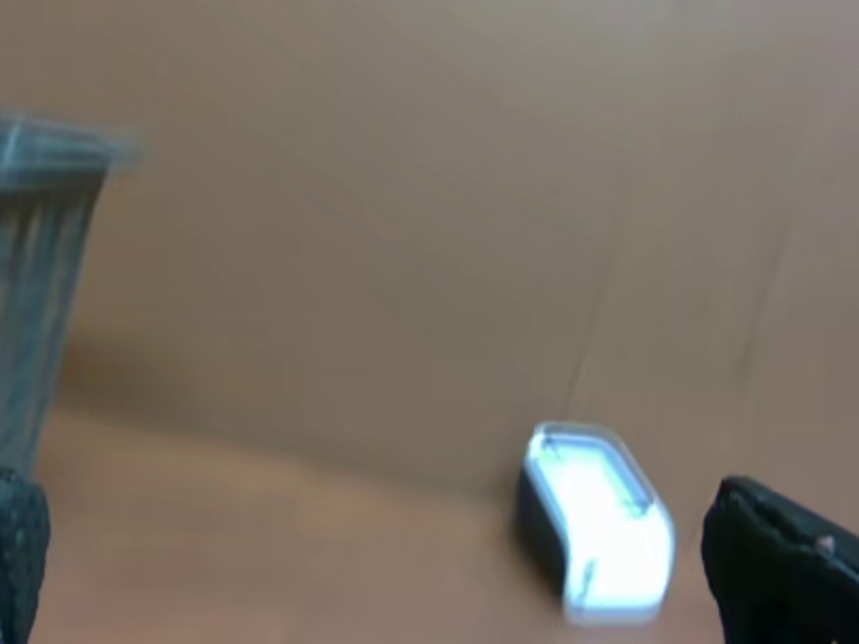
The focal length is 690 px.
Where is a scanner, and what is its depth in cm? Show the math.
Position in the image: (599, 515)
Endpoints: (516, 523), (671, 523)
Size in the image = 671 - 516 = 155 px
True size: about 12.2 cm
Distance from the camera = focal length * true size / size in the image = 690 * 12.2 / 155 = 54.3 cm
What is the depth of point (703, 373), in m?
0.62
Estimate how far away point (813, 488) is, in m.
0.63
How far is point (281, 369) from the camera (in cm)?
65.3
